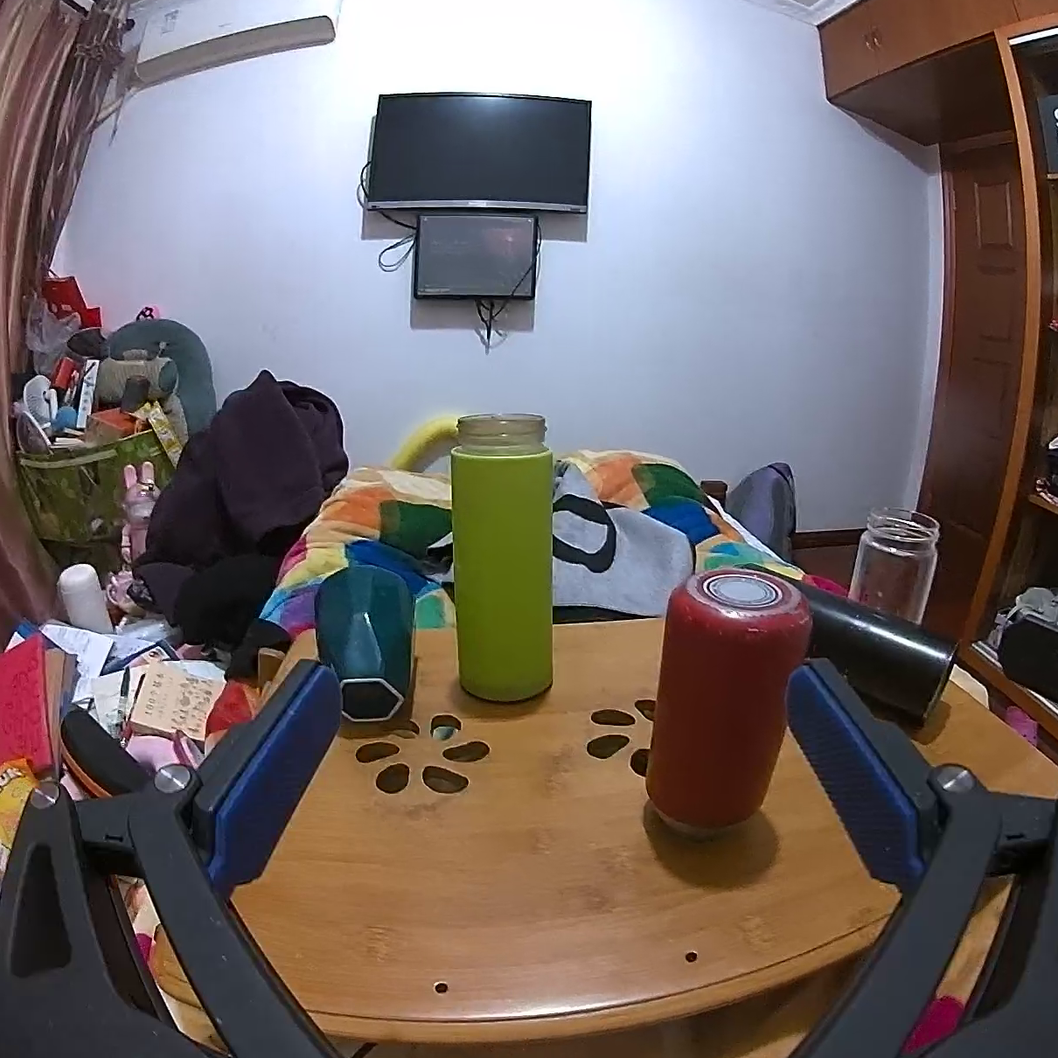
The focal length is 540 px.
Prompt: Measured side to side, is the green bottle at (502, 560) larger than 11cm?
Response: Nope

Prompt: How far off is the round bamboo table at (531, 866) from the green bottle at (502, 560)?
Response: Approximately 17.3cm

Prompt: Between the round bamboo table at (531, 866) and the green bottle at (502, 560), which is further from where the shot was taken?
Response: The green bottle

